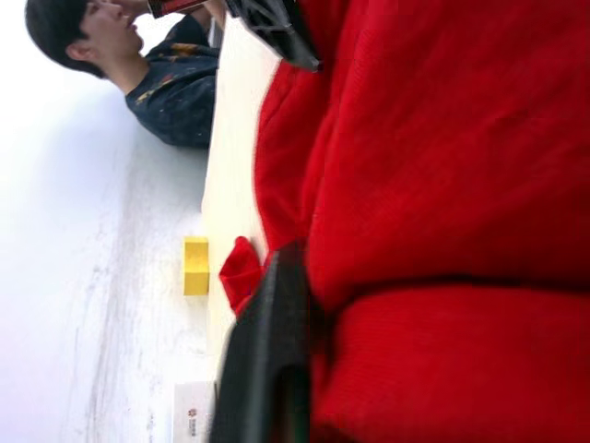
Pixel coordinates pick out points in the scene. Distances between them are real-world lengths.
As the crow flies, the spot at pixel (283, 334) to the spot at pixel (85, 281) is seventy-two centimetres.
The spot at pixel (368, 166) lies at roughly seven centimetres from the camera.
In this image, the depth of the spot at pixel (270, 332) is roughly six centimetres.
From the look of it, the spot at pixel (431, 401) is five centimetres from the camera.
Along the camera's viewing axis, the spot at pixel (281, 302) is seven centimetres out.
